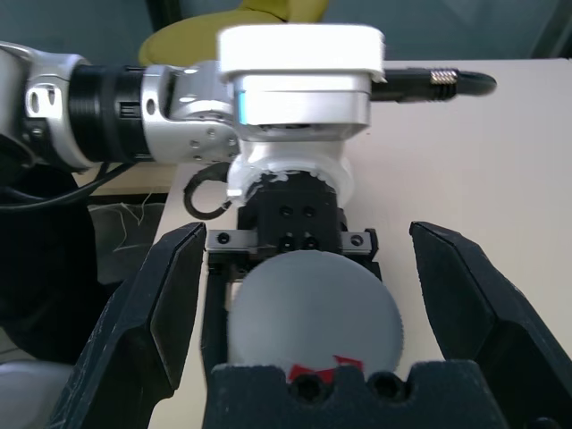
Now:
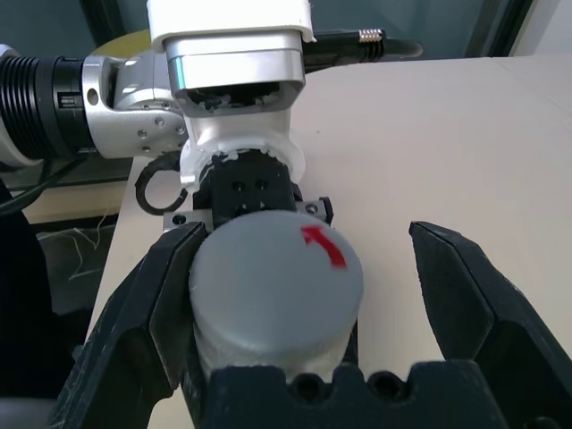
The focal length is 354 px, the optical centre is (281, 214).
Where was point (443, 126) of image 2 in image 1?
[504, 138]
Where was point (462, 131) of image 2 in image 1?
[525, 145]
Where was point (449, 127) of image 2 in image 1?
[510, 139]
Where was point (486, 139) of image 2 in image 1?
[551, 156]
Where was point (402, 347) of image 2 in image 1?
hidden
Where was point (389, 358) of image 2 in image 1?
hidden
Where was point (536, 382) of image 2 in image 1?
on the gripper
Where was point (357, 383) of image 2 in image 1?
on the gripper
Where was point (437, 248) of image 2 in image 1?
on the gripper
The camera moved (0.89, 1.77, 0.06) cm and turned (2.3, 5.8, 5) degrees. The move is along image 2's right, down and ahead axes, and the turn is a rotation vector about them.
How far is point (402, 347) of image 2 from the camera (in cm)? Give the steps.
In image 1: hidden, so can't triangulate
Depth by eye ≈ 25.5 cm
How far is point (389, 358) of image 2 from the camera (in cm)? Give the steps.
In image 1: hidden, so can't triangulate
Depth by eye ≈ 24.9 cm
